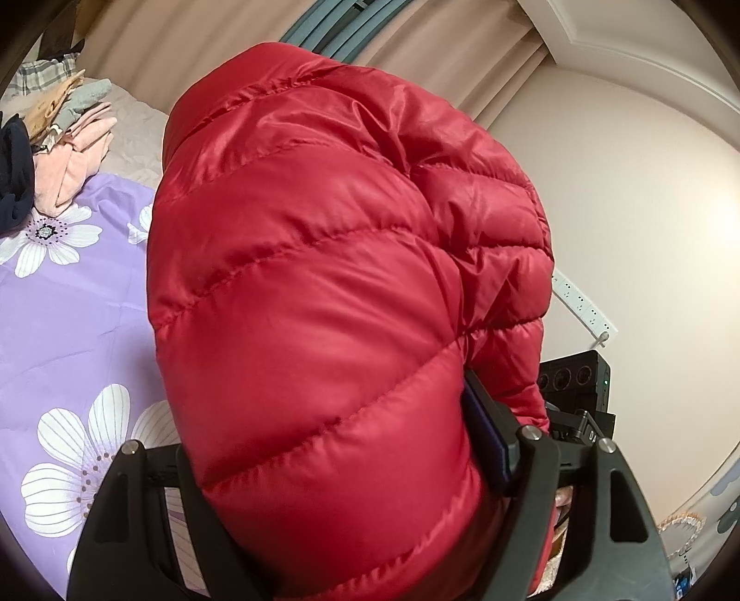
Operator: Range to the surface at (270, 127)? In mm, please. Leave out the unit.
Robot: 68
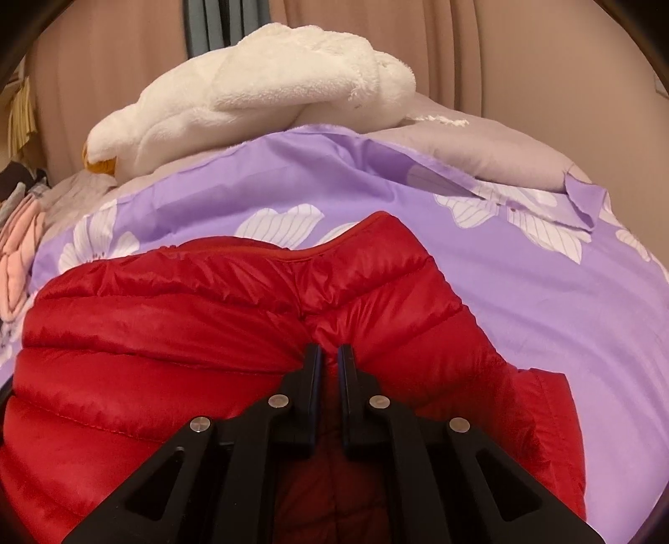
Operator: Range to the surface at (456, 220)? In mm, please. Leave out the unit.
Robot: 187
